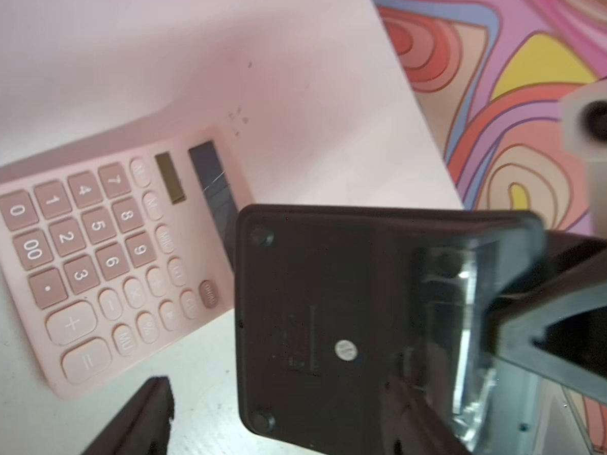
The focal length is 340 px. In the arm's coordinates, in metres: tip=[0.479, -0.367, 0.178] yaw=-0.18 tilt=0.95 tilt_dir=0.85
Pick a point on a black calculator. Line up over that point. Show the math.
Black calculator: pixel (316, 323)
Where the gripper would land: (135, 355)
Offset right in the image ≈ 0.060 m
Offset up in the image ≈ 0.017 m
Image right, in the arm's axes = (cos(yaw), sin(yaw)) = (cos(-0.18), sin(-0.18)) = (0.984, -0.179)
Image up, in the arm's axes = (-sin(yaw), cos(yaw)) = (0.179, 0.984)
Move = offset right · image right + offset up · image up = 0.060 · (0.984, -0.179) + 0.017 · (0.179, 0.984) = (0.062, 0.006) m
Goal = tip + move = (0.479, -0.367) + (0.062, 0.006) = (0.541, -0.361) m
Length of the move = √(0.062² + 0.006²) = 0.062 m
Lined up to begin with (within 0.02 m)? 0.062 ≥ 0.02, so no
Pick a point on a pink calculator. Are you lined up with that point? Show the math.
Pink calculator: pixel (110, 264)
Where the gripper would land: (135, 355)
Offset right in the image ≈ -0.020 m
Offset up in the image ≈ 0.048 m
Image right, in the arm's axes = (cos(yaw), sin(yaw)) = (cos(-0.18), sin(-0.18)) = (0.984, -0.179)
Image up, in the arm's axes = (-sin(yaw), cos(yaw)) = (0.179, 0.984)
Move = offset right · image right + offset up · image up = -0.020 · (0.984, -0.179) + 0.048 · (0.179, 0.984) = (-0.011, 0.051) m
Goal = tip + move = (0.479, -0.367) + (-0.011, 0.051) = (0.468, -0.316) m
Length of the move = √((-0.011)² + 0.051²) = 0.052 m
Lined up (within 0.02 m)? 0.052 ≥ 0.02, so no
